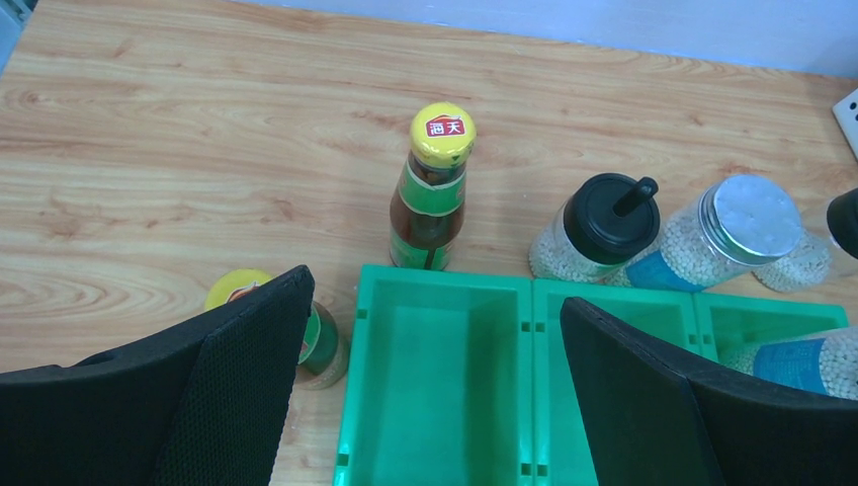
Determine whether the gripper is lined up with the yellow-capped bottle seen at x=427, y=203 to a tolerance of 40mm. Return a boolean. False
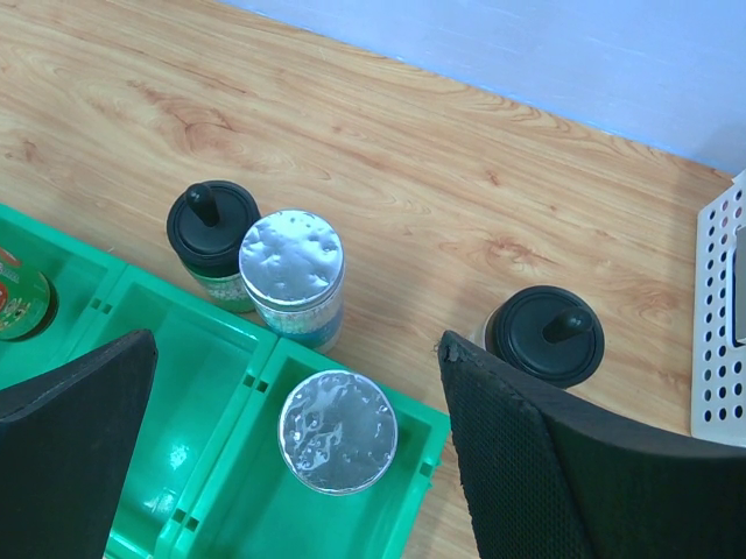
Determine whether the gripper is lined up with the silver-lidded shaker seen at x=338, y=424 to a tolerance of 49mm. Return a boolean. False
